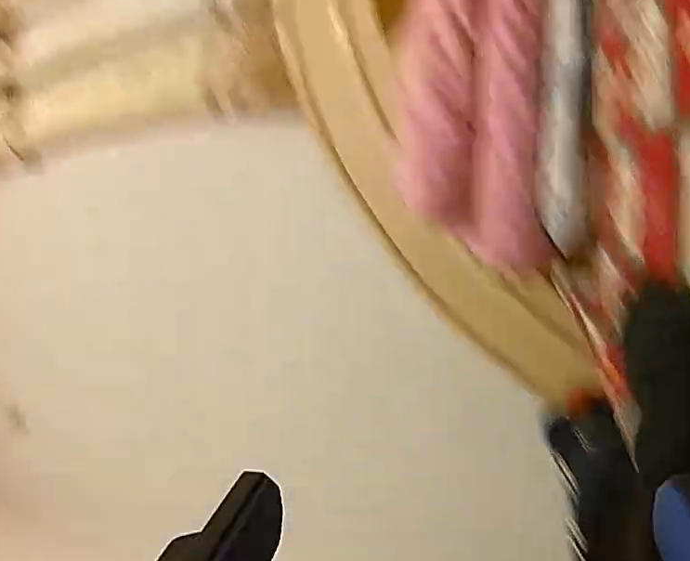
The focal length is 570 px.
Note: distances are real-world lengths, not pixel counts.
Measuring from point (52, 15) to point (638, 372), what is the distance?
161.1cm

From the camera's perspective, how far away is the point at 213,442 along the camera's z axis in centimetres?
129.6

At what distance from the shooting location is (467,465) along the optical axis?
3.609ft

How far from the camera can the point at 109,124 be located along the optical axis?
1271 mm

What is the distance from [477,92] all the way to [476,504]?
2.769 ft

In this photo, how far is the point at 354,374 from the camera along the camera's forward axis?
3.786ft

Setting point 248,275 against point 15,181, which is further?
point 15,181

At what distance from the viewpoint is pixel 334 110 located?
3.498 ft

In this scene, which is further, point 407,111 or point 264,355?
point 264,355

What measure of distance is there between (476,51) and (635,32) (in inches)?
11.90

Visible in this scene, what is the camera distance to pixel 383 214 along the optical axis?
1.08 m

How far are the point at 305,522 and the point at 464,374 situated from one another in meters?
0.52

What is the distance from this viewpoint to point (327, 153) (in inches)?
42.73

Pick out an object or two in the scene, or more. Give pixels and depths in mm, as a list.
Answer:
- pants (681, 373): 200 mm

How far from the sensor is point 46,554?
1.54 m

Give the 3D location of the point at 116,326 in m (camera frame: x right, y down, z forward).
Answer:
(-0.576, 0.103, 1.347)

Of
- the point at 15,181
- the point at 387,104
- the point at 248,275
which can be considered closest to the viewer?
the point at 387,104

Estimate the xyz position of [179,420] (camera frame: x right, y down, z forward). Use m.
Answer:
(-0.410, 0.326, 1.322)
